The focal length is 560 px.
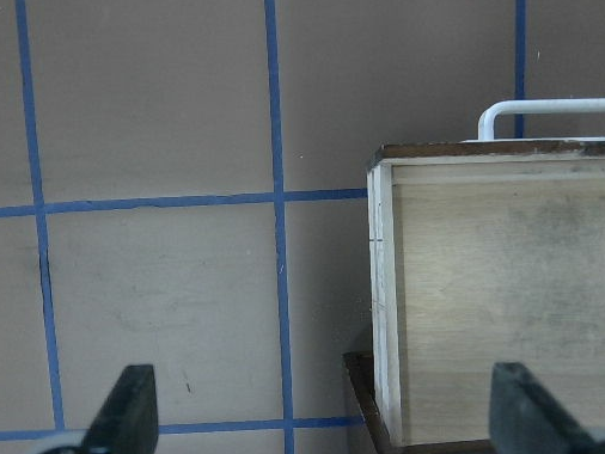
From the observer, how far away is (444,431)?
1.469ft

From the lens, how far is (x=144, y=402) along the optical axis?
130mm

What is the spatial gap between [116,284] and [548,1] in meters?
0.506

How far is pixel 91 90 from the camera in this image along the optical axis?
1.771ft

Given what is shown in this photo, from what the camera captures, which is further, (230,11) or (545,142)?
(230,11)

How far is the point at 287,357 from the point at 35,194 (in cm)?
30.2

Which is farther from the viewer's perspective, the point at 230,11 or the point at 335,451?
the point at 335,451

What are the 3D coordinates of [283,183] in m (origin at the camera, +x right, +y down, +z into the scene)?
(-0.018, -0.043, 0.555)

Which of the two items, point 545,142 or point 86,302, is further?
point 86,302

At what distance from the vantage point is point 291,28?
54.1 cm

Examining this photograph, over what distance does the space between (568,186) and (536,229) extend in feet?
0.143

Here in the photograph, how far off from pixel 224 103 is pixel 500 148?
27.2 cm

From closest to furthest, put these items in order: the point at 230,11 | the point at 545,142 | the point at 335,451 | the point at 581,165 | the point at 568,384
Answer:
the point at 545,142 → the point at 581,165 → the point at 568,384 → the point at 230,11 → the point at 335,451

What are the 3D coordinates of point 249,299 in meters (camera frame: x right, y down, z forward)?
(-0.054, 0.073, 0.564)

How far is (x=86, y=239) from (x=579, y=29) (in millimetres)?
525

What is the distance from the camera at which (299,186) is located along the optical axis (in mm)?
556

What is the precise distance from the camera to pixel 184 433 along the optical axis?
575 mm

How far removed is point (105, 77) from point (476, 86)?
36.1 cm

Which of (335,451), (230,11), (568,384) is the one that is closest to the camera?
(568,384)

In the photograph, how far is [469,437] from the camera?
0.448m

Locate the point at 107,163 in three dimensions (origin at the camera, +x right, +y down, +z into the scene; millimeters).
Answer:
(-193, -63, 547)

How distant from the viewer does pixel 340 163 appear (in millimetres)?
555

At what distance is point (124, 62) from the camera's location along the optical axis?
1.767 feet
